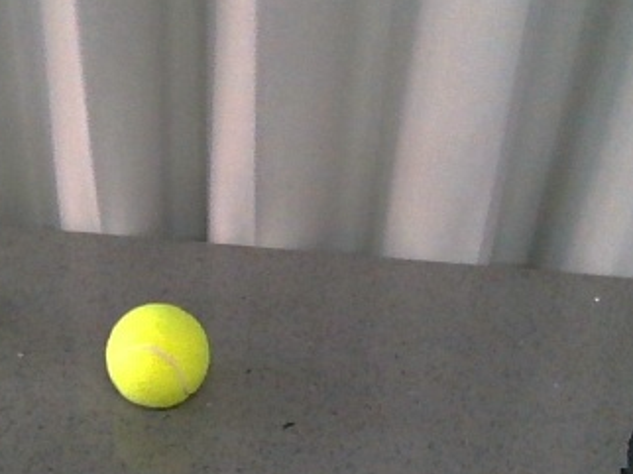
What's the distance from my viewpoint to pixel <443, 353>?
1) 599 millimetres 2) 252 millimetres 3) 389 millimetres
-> 1
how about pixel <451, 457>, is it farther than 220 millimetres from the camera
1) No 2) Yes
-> 2
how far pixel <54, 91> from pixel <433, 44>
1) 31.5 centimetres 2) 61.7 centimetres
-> 1
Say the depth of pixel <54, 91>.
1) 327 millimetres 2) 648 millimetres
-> 2
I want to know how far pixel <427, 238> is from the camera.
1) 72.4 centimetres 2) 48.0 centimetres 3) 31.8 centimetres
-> 1
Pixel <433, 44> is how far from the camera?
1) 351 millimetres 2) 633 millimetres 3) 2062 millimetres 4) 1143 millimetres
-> 2
